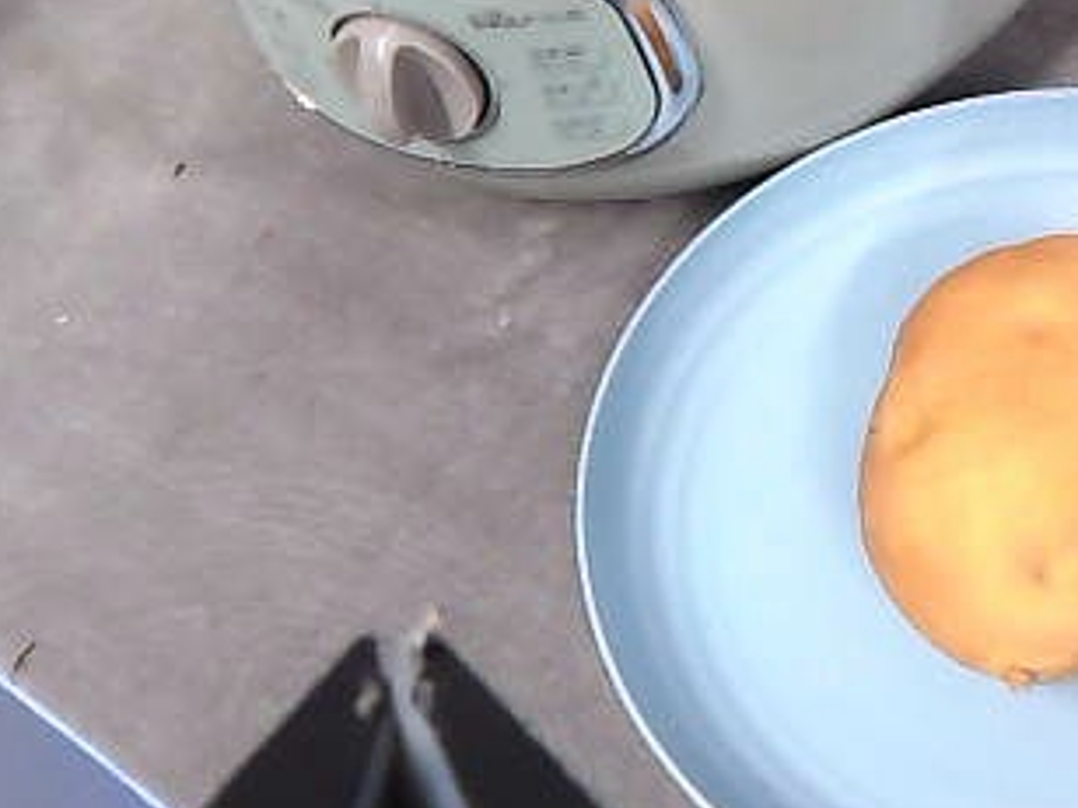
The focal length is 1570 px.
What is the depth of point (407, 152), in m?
0.392
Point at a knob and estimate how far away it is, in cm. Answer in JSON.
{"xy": [414, 82], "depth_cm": 36.3}
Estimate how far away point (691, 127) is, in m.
0.373
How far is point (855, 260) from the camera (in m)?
0.391
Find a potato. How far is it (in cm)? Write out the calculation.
Location: (1027, 428)
Edge pixels: (1025, 246), (1025, 683)
Span in the image = 683 − 246 = 437 px
Real span ≈ 8.9 cm
Depth = focal length × real span / span in the image = 1570 × 8.9 / 437 = 32.0 cm
